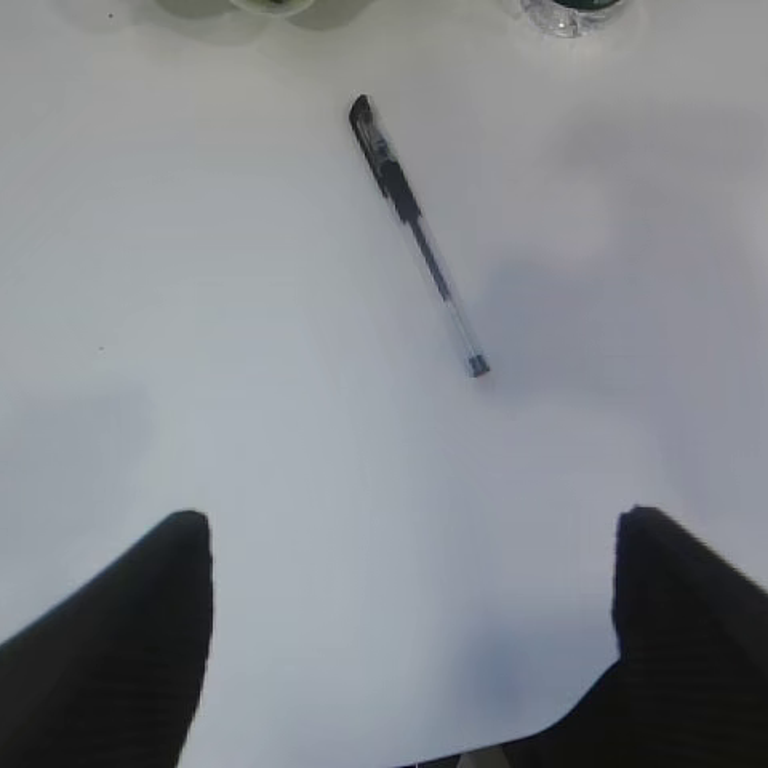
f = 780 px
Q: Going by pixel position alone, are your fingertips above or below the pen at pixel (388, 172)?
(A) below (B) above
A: A
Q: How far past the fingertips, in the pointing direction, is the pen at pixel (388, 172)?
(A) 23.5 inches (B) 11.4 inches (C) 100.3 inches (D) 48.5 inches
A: B
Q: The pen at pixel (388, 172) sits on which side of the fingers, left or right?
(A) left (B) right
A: A
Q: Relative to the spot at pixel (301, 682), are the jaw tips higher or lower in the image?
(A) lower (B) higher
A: B
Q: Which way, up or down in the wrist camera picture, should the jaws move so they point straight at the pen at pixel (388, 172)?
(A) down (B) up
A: B
